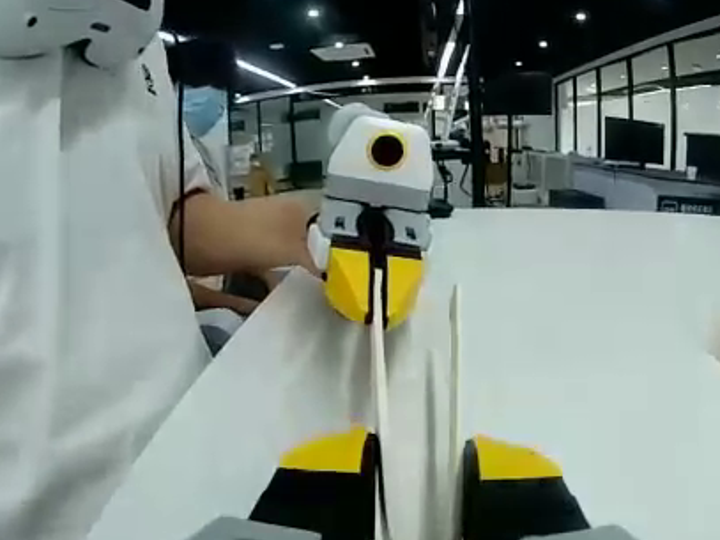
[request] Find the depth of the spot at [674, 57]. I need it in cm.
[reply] Around 257.2 centimetres.
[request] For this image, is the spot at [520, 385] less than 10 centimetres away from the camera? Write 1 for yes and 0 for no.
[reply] 0
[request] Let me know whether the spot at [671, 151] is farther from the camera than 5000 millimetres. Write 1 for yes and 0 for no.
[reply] 0
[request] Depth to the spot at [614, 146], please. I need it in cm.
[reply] Around 223.1 centimetres.
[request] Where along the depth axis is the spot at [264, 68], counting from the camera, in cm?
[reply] Around 515.1 centimetres.
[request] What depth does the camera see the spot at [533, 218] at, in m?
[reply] Around 0.596 metres.
